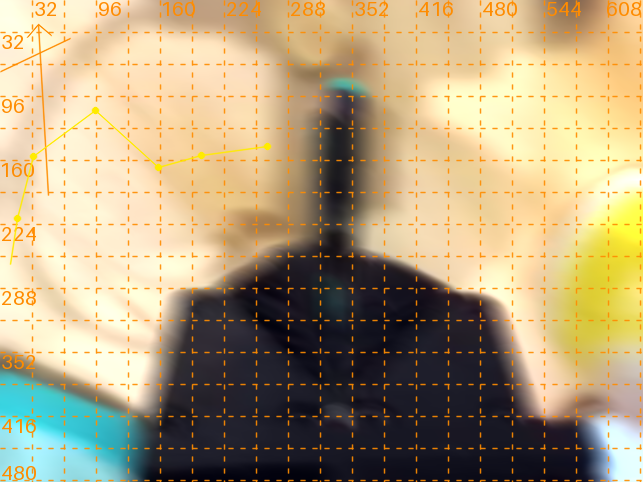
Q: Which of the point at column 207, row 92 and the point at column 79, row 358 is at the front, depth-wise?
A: That would be the point at column 207, row 92.
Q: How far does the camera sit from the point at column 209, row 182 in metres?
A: 0.219 m from the camera.
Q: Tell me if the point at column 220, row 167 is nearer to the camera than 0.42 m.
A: Yes
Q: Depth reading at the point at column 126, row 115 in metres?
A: 0.205 m or so.
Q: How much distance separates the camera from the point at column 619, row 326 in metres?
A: Close to 0.198 m.
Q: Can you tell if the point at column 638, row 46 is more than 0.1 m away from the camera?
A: Yes
